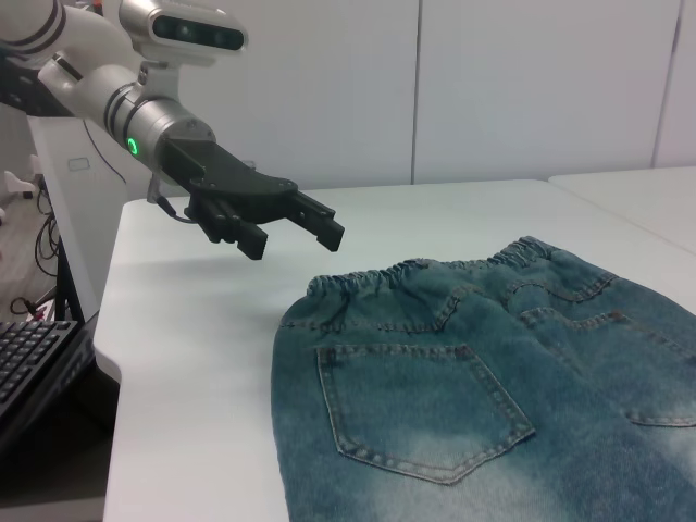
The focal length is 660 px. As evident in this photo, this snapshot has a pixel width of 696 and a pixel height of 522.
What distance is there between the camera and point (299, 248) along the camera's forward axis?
706mm

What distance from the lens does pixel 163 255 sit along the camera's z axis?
2.254ft

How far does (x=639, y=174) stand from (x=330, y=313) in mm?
683

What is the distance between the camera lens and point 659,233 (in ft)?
2.48

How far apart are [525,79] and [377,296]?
20.14 inches

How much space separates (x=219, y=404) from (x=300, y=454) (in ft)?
0.26

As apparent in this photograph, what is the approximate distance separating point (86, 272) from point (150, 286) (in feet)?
3.51

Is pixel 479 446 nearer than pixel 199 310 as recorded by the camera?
Yes

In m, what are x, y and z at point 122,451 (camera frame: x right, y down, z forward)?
(-0.137, 0.111, 0.390)

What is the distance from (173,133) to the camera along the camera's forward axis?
1.604 ft

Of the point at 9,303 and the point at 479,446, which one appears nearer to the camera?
the point at 479,446

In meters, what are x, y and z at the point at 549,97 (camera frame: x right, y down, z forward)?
(0.277, -0.236, 0.946)

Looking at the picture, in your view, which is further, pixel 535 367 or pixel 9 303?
pixel 9 303

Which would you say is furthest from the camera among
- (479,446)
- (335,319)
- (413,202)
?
(413,202)

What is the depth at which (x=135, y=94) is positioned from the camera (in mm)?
503

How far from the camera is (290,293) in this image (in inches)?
23.46

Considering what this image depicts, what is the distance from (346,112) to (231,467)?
615mm

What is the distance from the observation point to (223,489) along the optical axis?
0.36 metres

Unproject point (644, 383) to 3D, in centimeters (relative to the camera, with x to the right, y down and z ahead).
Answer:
(19.7, 8.2, 45.3)

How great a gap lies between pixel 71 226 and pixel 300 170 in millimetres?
839

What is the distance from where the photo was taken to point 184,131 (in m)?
0.49

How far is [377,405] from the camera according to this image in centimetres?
42.6

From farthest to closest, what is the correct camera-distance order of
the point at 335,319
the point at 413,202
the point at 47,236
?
the point at 47,236
the point at 413,202
the point at 335,319
